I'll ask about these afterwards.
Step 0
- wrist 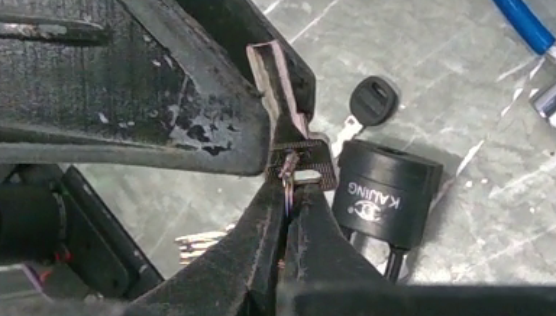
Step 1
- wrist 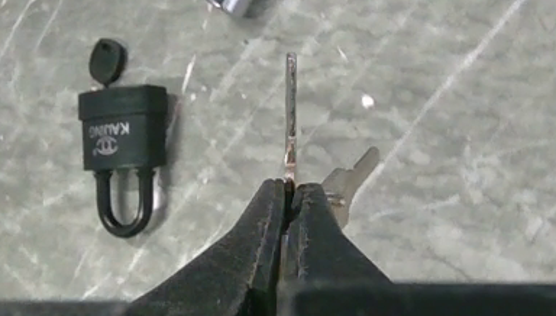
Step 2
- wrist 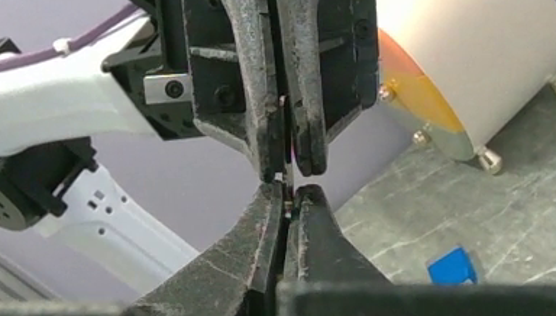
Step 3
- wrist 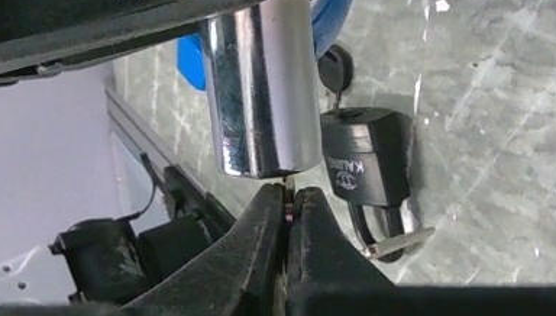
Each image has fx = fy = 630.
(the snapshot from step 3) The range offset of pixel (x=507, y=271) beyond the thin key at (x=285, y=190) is 159 millimetres.
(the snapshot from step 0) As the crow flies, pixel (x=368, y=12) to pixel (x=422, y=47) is 43 millimetres.
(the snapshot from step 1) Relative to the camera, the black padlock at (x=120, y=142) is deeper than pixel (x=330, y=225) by 258 millimetres.
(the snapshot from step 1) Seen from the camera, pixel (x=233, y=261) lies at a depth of 96 millimetres.
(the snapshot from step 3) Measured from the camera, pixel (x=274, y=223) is 113 millimetres away.
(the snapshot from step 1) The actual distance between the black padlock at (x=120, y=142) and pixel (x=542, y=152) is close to 229 millimetres.
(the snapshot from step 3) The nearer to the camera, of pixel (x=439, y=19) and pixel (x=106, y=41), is pixel (x=106, y=41).
